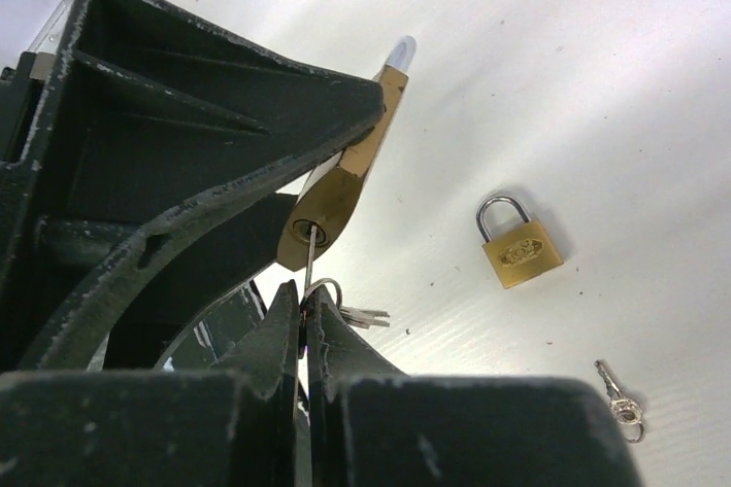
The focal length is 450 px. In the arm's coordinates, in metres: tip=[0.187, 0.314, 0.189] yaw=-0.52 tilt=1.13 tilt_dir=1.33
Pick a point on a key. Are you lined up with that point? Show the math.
Key: pixel (309, 255)
Where the gripper would land if it went straight down: (304, 291)
Error right in the image ≈ 0.000 m
Error up in the image ≈ 0.013 m
Image right, in the arm's axes = (cos(yaw), sin(yaw)) = (cos(-0.52), sin(-0.52)) = (0.868, -0.497)
Image up, in the arm's axes = (-sin(yaw), cos(yaw)) = (0.497, 0.868)
Move = error right * image right + error up * image up = 0.000 * (0.868, -0.497) + 0.013 * (0.497, 0.868) = (0.006, 0.011) m
New position = tip + move = (0.187, 0.314) + (0.006, 0.011) = (0.193, 0.325) m
Distance to move = sqrt(0.006^2 + 0.011^2) = 0.013 m
Lined up (within 0.02 m)? 0.013 < 0.02, so yes
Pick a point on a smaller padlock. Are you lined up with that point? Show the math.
Smaller padlock: pixel (518, 251)
Where the gripper would land if it went straight down: (304, 291)
Error right in the image ≈ 0.050 m
Error up in the image ≈ 0.031 m
Image right, in the arm's axes = (cos(yaw), sin(yaw)) = (cos(-0.52), sin(-0.52)) = (0.868, -0.497)
Image up, in the arm's axes = (-sin(yaw), cos(yaw)) = (0.497, 0.868)
Move = error right * image right + error up * image up = 0.050 * (0.868, -0.497) + 0.031 * (0.497, 0.868) = (0.059, 0.002) m
New position = tip + move = (0.187, 0.314) + (0.059, 0.002) = (0.246, 0.316) m
Distance to move = sqrt(0.059^2 + 0.002^2) = 0.059 m
Lined up (within 0.02 m)? 0.059 >= 0.02, so no
